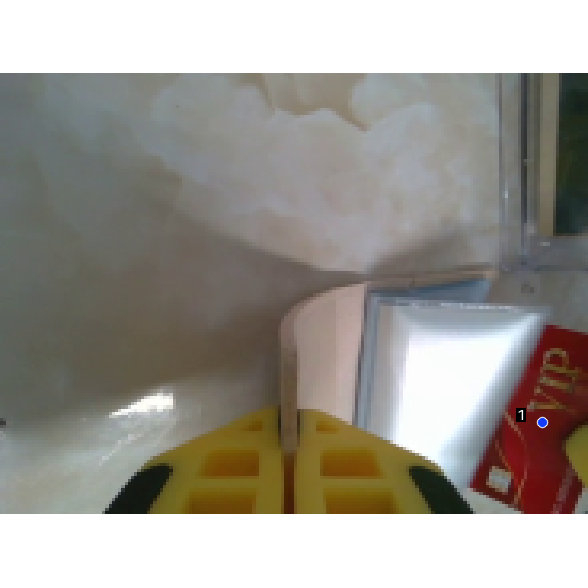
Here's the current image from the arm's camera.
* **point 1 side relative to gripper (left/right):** right
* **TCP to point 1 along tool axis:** 4.1 centimetres
